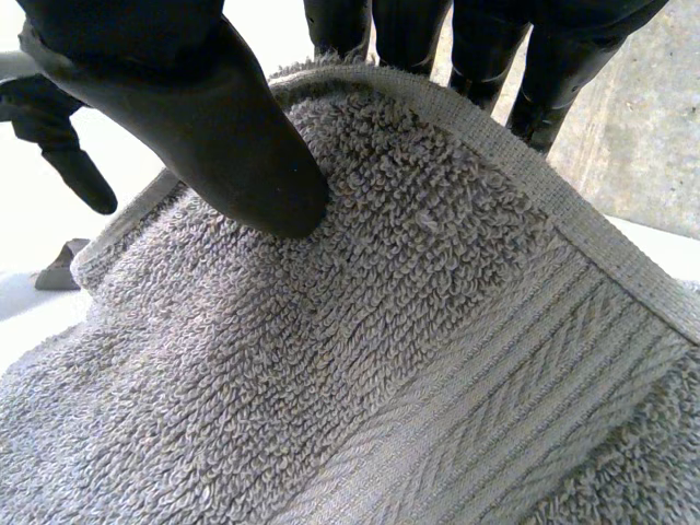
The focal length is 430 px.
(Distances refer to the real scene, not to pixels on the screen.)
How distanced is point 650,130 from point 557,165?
0.408 feet

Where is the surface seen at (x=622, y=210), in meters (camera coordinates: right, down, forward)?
(0.390, -0.068, 0.603)

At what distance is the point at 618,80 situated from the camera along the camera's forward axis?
1.844 ft

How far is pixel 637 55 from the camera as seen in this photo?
54.0 cm

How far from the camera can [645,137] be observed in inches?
21.98

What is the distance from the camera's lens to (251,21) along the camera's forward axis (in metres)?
0.811

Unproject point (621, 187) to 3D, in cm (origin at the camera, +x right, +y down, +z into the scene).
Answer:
(38.4, -9.9, 59.5)

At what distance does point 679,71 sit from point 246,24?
69.5cm

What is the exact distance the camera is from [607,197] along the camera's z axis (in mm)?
612

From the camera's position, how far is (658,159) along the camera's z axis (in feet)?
1.822

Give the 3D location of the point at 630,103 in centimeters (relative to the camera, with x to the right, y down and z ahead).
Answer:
(37.3, -20.4, 56.0)

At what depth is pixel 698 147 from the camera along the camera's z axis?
1.716 feet

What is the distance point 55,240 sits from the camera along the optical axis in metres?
0.461

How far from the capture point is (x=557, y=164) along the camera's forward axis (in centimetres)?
64.9
